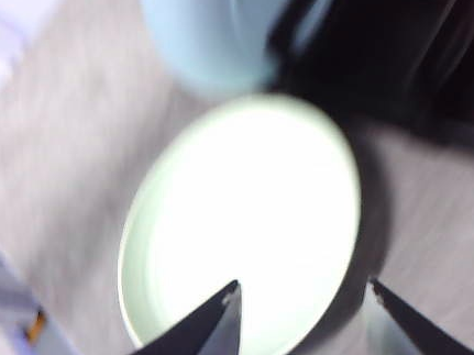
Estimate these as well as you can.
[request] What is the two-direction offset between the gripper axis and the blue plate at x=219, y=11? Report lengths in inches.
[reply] left: 1.9 inches and up: 2.7 inches
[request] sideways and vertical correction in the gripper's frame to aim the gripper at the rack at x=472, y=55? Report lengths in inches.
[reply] right: 4.0 inches and up: 1.7 inches
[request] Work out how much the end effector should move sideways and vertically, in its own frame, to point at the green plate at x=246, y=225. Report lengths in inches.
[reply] left: 1.6 inches and down: 3.1 inches
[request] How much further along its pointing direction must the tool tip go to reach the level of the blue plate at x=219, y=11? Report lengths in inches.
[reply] 7.1 inches
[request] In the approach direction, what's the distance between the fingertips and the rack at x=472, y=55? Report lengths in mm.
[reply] 195 millimeters
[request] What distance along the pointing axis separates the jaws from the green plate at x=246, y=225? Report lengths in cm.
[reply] 21.3 centimeters
